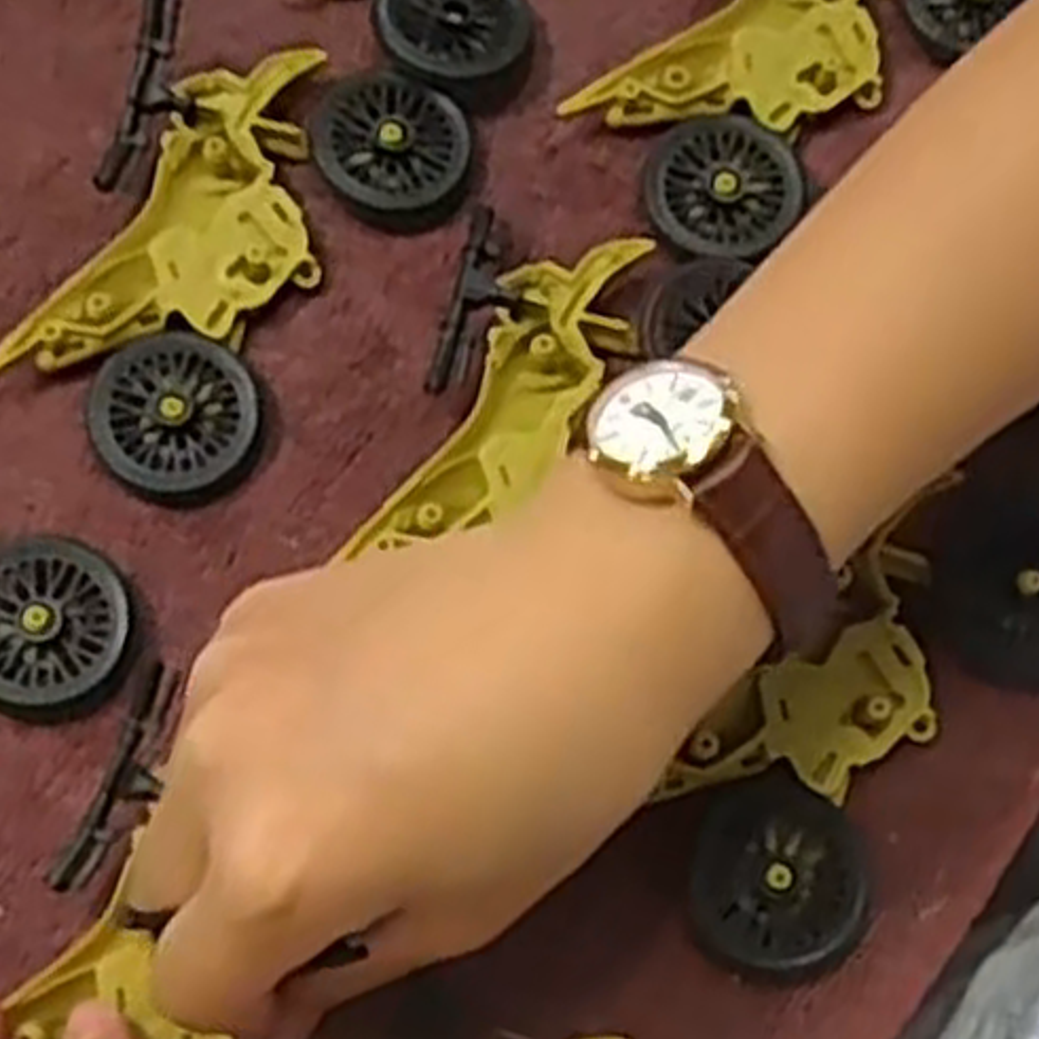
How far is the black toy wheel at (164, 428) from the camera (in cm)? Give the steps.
Opposite edges: (84, 417), (264, 417)
Physical size: about 4.0 cm
Size in pixels = 264 - 84 = 180 px
Focal length: about 1580 px
Depth = focal length * physical size / size in pixels = 1580 * 4.0 / 180 = 35.1 cm
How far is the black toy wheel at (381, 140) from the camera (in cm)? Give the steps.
Opposite edges: (310, 149), (474, 149)
Physical size: about 3.8 cm
Size in pixels = 474 - 310 = 164 px
Depth = focal length * physical size / size in pixels = 1580 * 3.8 / 164 = 36.6 cm
